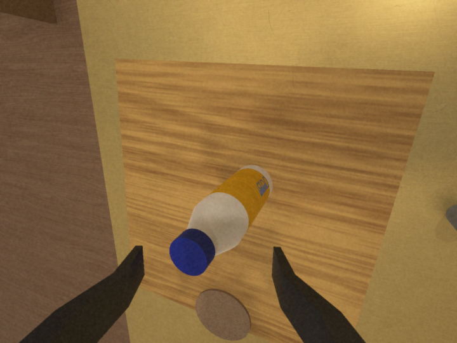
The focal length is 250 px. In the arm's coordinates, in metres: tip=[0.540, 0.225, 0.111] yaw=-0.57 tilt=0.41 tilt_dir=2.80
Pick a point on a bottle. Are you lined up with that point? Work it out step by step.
Bottle: at (221, 220)
Spot straight below the gripper: (239, 220)
Offset right in the picture ~ -0.010 m
Offset up in the picture ~ 0.005 m
Picture right, in the arm's axes = (cos(yaw), sin(yaw)) = (cos(-0.57), sin(-0.57)) = (0.842, -0.540)
Picture up, in the arm's axes = (-sin(yaw), cos(yaw)) = (0.540, 0.842)
Move = offset right * picture right + offset up * picture up = -0.010 * (0.842, -0.540) + 0.005 * (0.540, 0.842) = (-0.006, 0.010) m
New position = tip + move = (0.540, 0.225) + (-0.006, 0.010) = (0.534, 0.235) m
Length of the move = sqrt((-0.006)**2 + 0.010**2) = 0.012 m
Lined up (within 0.02 m)? 0.012 < 0.02, so yes
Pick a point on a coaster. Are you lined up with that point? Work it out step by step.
Coaster: at (223, 314)
Spot straight below the gripper: (239, 220)
Offset right in the picture ~ -0.058 m
Offset up in the picture ~ -0.227 m
Picture right, in the arm's axes = (cos(yaw), sin(yaw)) = (cos(-0.57), sin(-0.57)) = (0.842, -0.540)
Picture up, in the arm's axes = (-sin(yaw), cos(yaw)) = (0.540, 0.842)
Move = offset right * picture right + offset up * picture up = -0.058 * (0.842, -0.540) + (-0.227) * (0.540, 0.842) = (-0.171, -0.160) m
New position = tip + move = (0.540, 0.225) + (-0.171, -0.160) = (0.369, 0.065) m
Length of the move = sqrt((-0.171)**2 + (-0.160)**2) = 0.234 m
Lined up (within 0.02 m)? 0.234 >= 0.02, so no
